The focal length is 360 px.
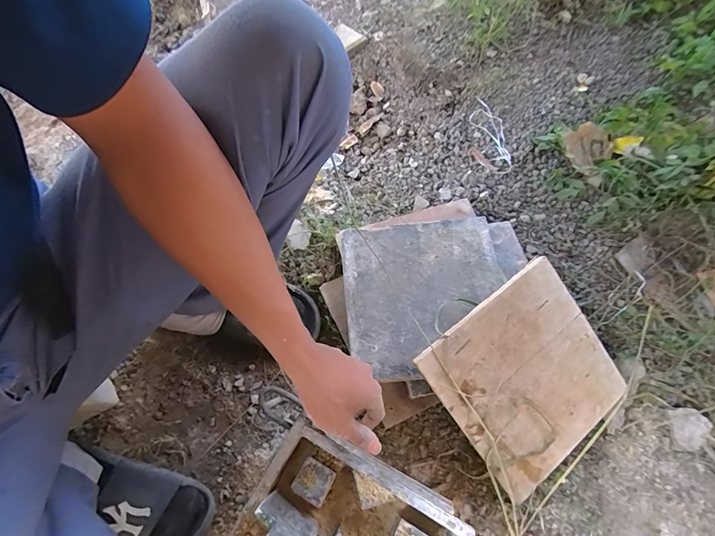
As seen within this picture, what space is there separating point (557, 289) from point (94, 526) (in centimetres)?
64.3

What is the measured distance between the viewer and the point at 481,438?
476 millimetres

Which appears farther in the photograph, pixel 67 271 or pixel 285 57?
pixel 67 271

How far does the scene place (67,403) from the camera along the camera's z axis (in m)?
0.368

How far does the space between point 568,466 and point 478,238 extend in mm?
361

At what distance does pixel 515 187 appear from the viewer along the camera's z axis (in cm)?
68.8

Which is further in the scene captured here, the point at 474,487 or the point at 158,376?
the point at 158,376

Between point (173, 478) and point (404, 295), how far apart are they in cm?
42.2

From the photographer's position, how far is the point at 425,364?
46.2cm

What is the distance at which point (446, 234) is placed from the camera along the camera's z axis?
1.928 feet

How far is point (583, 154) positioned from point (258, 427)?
2.496 feet

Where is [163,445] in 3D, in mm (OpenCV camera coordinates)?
(-294, 270, 538)

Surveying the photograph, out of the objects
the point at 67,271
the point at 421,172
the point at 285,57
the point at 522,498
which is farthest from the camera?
the point at 421,172

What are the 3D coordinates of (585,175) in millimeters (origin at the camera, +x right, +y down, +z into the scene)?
(425, -173, 665)

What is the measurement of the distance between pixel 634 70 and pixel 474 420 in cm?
81.6

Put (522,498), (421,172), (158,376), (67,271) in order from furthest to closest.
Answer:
(421,172)
(158,376)
(522,498)
(67,271)

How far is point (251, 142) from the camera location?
298 mm

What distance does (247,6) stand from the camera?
0.908 ft

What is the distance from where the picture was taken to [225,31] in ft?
0.919

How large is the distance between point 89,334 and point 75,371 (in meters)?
0.043

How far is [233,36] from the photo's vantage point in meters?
0.279

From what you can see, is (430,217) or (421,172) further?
(421,172)

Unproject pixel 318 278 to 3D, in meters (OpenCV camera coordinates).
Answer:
(-0.068, 0.019, 0.621)
